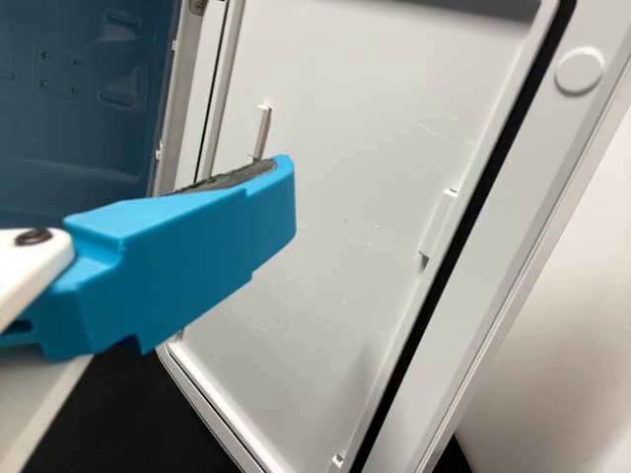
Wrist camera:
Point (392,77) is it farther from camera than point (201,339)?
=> No.
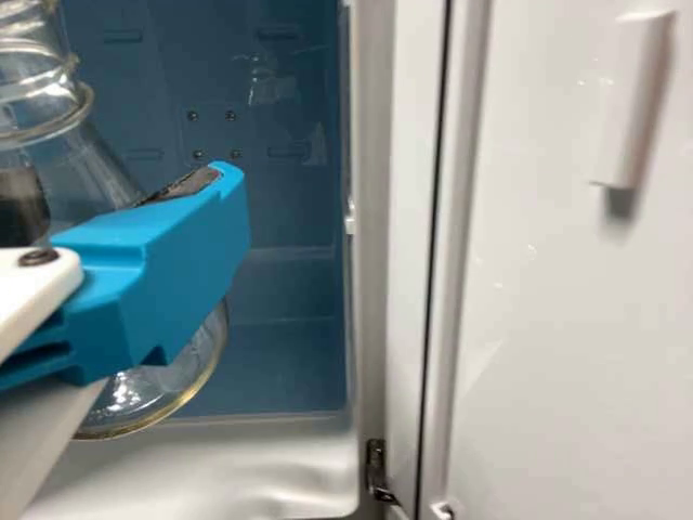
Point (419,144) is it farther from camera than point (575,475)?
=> Yes.
